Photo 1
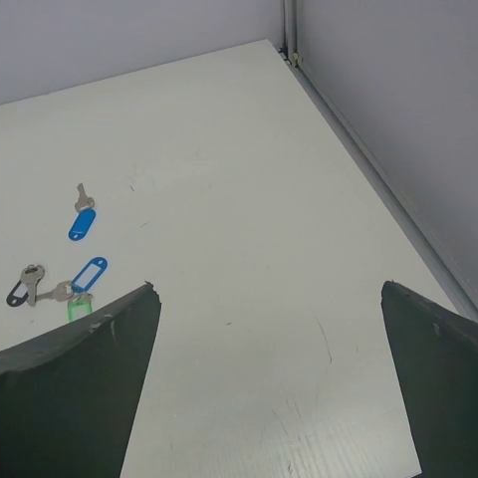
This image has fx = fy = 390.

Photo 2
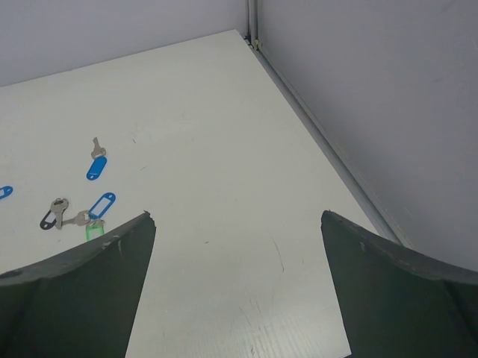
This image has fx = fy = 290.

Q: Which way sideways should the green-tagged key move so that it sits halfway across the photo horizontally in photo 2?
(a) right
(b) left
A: a
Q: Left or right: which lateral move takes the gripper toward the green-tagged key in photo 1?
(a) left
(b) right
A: a
